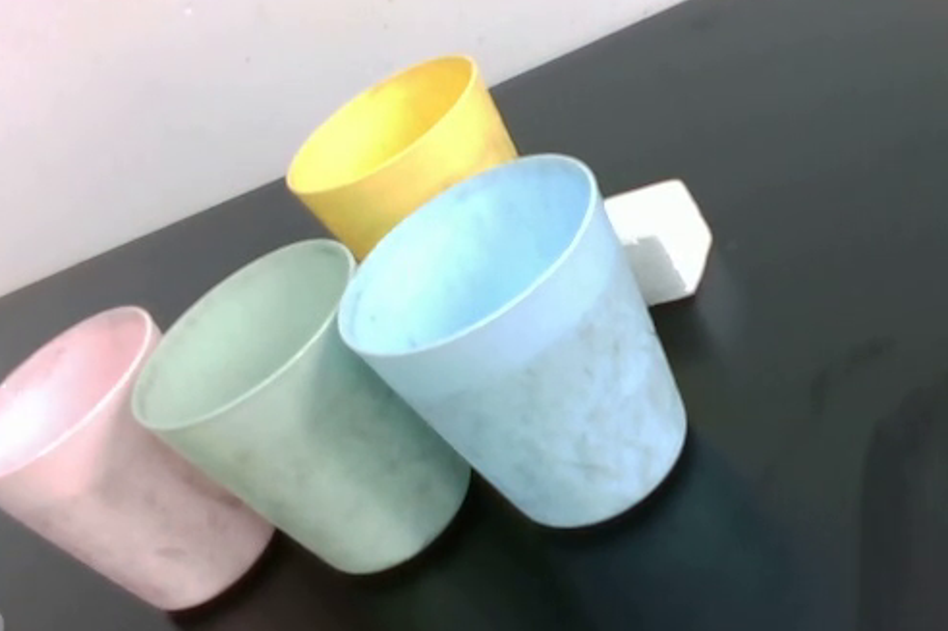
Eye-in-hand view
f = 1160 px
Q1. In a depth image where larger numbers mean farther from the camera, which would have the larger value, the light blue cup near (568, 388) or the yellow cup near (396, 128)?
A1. The yellow cup

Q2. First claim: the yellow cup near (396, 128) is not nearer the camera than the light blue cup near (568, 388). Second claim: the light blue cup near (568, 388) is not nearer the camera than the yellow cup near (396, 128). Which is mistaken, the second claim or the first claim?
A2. The second claim

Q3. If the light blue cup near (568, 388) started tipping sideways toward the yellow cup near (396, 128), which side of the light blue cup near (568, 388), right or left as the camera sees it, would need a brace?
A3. Left

